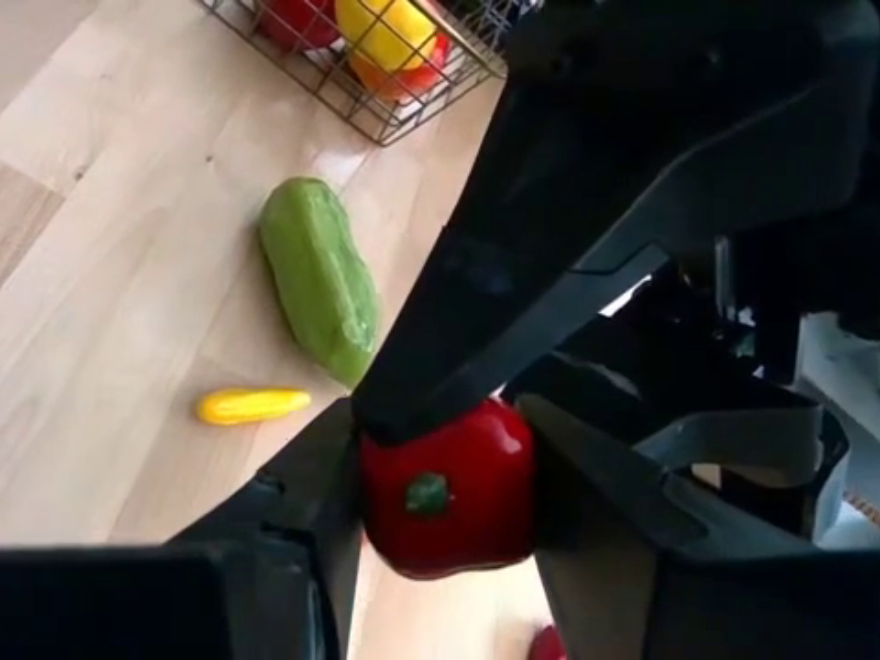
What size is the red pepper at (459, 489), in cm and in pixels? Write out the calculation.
Actual size ~ 2.6 cm
Edges: (364, 507), (535, 475)
Size in pixels = sqrt((535 - 364)**2 + (507 - 475)**2) = 174 px
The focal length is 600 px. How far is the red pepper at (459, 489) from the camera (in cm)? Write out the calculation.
Distance = focal length * actual size / size in pixels = 600 * 2.6 / 174 = 9.0 cm
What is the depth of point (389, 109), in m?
0.465
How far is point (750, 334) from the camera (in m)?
0.137
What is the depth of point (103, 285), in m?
0.305
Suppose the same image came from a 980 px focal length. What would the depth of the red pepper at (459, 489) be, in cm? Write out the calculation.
Distance = focal length * actual size / size in pixels = 980 * 2.6 / 174 = 14.6 cm
